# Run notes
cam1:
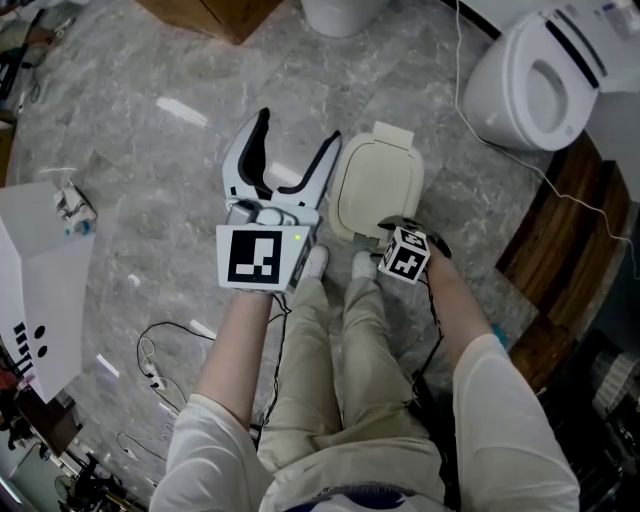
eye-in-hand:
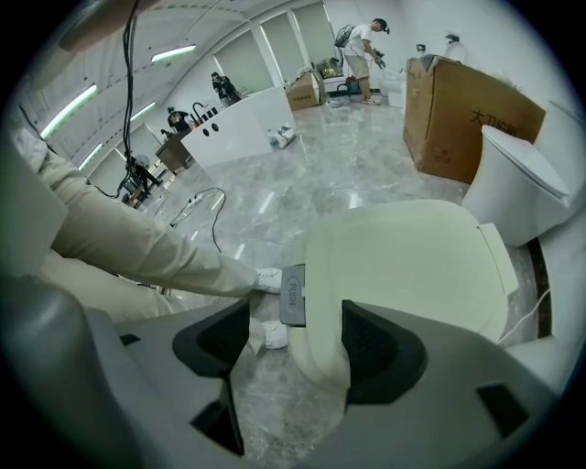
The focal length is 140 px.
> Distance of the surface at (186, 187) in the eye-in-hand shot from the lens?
roughly 1.617 m
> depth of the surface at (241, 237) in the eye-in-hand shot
roughly 0.760 m
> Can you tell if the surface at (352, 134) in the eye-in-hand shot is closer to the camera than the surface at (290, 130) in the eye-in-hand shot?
yes
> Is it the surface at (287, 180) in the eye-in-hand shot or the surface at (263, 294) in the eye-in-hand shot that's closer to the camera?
the surface at (263, 294) in the eye-in-hand shot
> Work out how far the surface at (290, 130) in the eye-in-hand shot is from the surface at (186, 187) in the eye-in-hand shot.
roughly 1.595 m
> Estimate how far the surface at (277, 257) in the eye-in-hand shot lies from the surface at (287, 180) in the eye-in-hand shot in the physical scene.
roughly 0.548 m
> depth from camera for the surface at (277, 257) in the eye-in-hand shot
roughly 0.622 m
